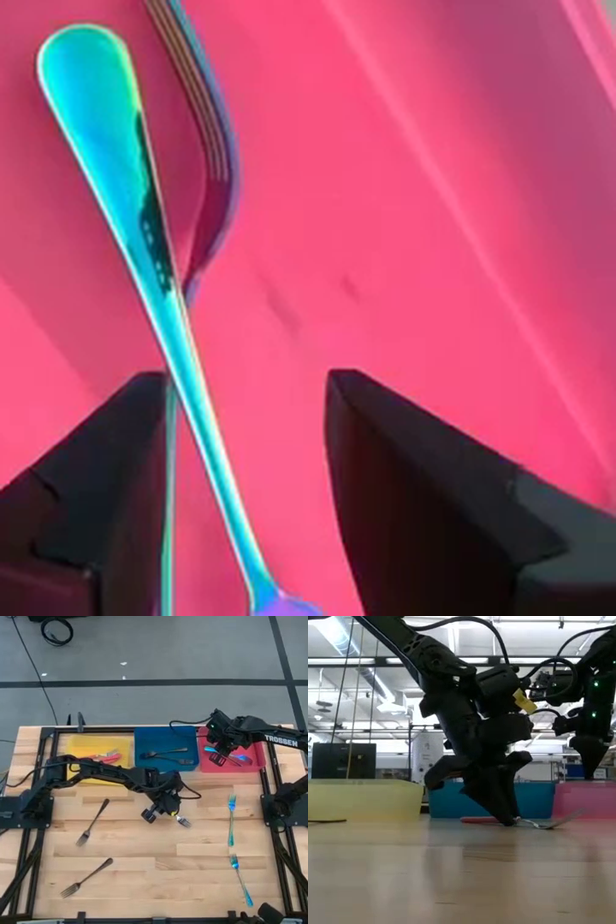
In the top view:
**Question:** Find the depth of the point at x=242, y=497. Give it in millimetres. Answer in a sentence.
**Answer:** The camera sees the point at x=242, y=497 at a depth of 208mm.

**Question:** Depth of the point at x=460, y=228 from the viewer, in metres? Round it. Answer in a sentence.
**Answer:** From the viewpoint of this photo, the point at x=460, y=228 is 0.23m away.

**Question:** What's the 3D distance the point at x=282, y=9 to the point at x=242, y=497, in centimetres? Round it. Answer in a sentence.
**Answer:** distance from the point at x=282, y=9 to the point at x=242, y=497 is roughly 12cm

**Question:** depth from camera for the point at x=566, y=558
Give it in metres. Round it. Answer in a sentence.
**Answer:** Measured from the camera, the point at x=566, y=558 is 0.06m away.

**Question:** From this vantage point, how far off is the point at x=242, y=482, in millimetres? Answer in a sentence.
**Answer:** Seen from the camera, the point at x=242, y=482 lies at a depth of 208mm.

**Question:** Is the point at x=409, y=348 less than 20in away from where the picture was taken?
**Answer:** yes

